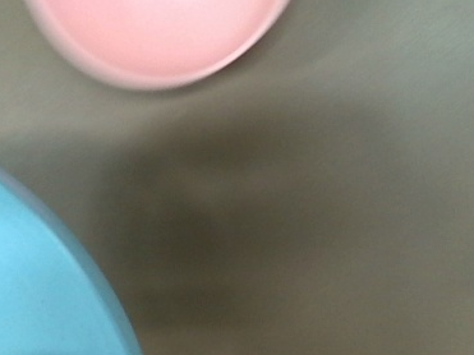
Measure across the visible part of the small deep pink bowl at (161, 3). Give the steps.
Physical span: about 12.2 cm
Edge pixels: (32, 14), (280, 14)
Span in pixels = 280 - 32 = 248 px
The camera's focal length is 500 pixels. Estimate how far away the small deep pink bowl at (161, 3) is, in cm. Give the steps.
Depth = focal length * physical span / span in pixels = 500 * 12.2 / 248 = 24.6 cm
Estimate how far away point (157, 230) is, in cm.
31.5
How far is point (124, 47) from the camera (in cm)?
26.2
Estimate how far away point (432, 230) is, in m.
0.270
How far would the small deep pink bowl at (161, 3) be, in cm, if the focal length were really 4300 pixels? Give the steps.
Depth = focal length * physical span / span in pixels = 4300 * 12.2 / 248 = 211.5 cm
